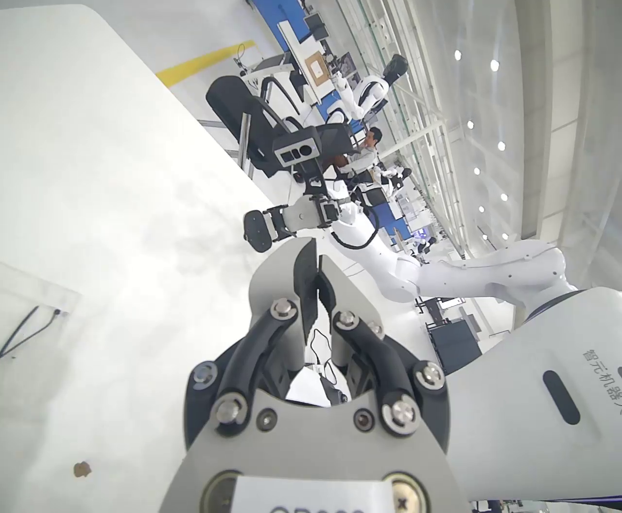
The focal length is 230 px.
[request] Does the camera see point <447, 55> at a greater distance than point <549, 334>?
[reply] Yes
[request] dist point <447, 55> to point <354, 475>? Roughly is fine. Tell me briefly.
[reply] roughly 637 cm
[request] What depth does the camera see point <266, 86> at? Roughly is fine. Tell me briefly.
[reply] Approximately 122 cm.
[request] farther from camera: point <354, 475> or point <139, 152>? Answer in a sentence.
[reply] Point <139, 152> sits farther back.
